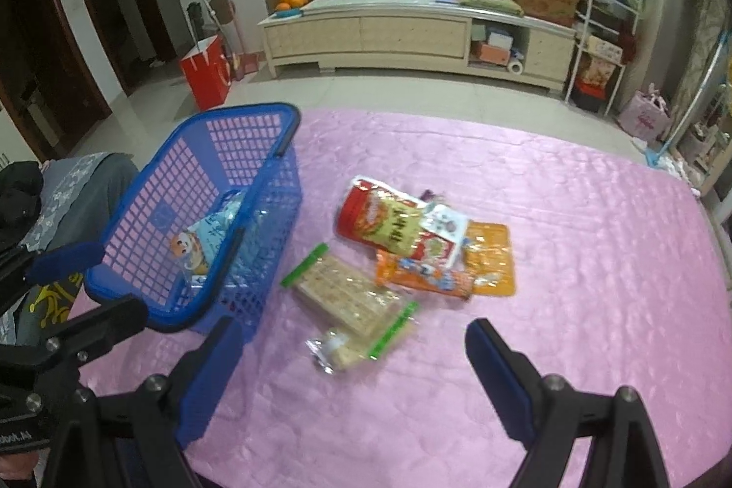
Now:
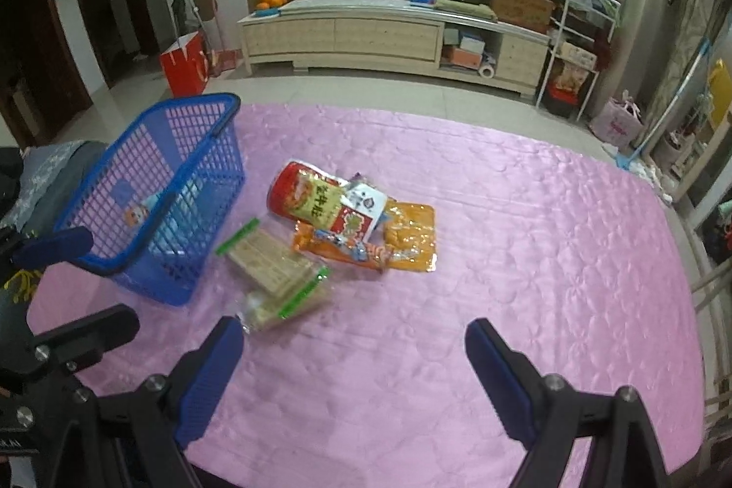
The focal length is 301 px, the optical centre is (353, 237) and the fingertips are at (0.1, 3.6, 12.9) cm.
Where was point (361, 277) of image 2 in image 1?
[445, 305]
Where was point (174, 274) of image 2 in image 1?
[235, 309]
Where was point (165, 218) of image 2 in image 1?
[235, 258]
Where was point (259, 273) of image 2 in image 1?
[339, 309]
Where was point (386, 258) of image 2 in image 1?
[471, 285]
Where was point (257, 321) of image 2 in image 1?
[342, 362]
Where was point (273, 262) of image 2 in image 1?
[354, 296]
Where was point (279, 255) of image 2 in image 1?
[358, 288]
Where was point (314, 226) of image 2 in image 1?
[395, 254]
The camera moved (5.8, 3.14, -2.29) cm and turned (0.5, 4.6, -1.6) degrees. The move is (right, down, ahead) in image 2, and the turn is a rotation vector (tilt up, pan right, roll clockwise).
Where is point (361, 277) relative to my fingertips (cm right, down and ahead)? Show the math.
In image 1: (445, 305)
Lens distortion: too large to triangulate
Depth by eye ≈ 31.2 cm
Right of the camera = (x - centre x) · depth / focal length = (361 - 353) · 31.2 / 301 = 0.8 cm
Down from the camera = (y - centre y) · depth / focal length = (277 - 237) · 31.2 / 301 = 4.1 cm
From the fingertips = (right, down, depth) - fingertips = (0.8, 4.1, 31.2) - (0.1, 3.6, 12.9) = (0.7, 0.5, 18.3) cm
Between the fingers? no
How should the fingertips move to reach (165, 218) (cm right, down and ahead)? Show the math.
In image 1: (235, 258)
Lens distortion: too large to triangulate
Depth by eye ≈ 22.4 cm
Right of the camera ≈ -16.3 cm
Down from the camera ≈ -1.6 cm
From the fingertips = (right, down, depth) - fingertips = (-16.3, -1.6, 22.4) - (0.1, 3.6, 12.9) = (-16.4, -5.2, 9.5) cm
Between the fingers? no
